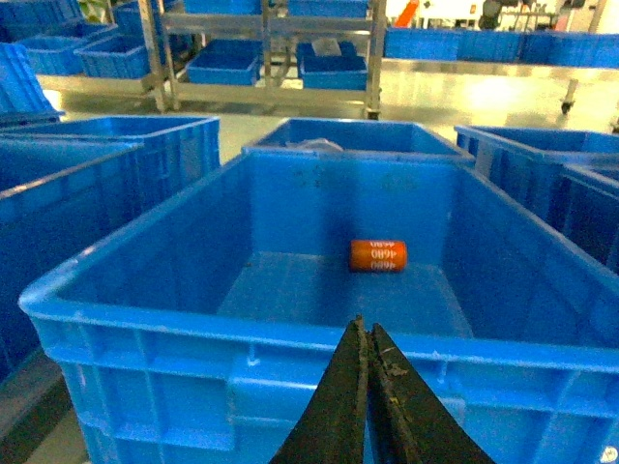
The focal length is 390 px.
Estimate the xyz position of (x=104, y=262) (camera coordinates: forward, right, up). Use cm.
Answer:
(23.2, -12.7, -1.3)

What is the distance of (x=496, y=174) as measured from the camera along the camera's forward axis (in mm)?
725

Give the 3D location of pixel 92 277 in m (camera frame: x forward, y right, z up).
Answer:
(0.221, -0.128, -0.021)

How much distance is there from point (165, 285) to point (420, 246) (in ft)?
1.25

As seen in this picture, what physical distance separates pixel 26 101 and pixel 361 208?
2.890 feet

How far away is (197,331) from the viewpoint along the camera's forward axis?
0.541 ft

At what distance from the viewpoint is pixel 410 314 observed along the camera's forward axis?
47.7cm

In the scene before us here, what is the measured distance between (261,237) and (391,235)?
194 mm

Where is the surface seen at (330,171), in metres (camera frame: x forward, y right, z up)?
(0.550, 0.020, 0.098)

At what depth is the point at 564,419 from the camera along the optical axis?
182 mm

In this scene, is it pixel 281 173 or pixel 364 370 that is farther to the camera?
pixel 281 173

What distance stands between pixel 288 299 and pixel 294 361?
1.069 ft

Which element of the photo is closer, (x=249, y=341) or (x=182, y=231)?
(x=249, y=341)

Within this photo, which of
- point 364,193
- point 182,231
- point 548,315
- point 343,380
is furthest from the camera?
point 364,193

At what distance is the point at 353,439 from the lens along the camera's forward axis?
0.06 meters

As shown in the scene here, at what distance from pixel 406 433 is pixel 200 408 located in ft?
0.52

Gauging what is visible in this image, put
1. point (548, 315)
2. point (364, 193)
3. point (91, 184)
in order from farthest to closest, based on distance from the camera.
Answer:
1. point (364, 193)
2. point (91, 184)
3. point (548, 315)

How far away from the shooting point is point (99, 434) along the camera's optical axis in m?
0.21

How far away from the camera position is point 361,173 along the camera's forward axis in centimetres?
54.6

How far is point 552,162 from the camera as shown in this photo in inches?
21.94

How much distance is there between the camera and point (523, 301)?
1.046 ft

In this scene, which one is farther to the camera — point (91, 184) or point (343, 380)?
point (91, 184)

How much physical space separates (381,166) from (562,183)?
26.7cm
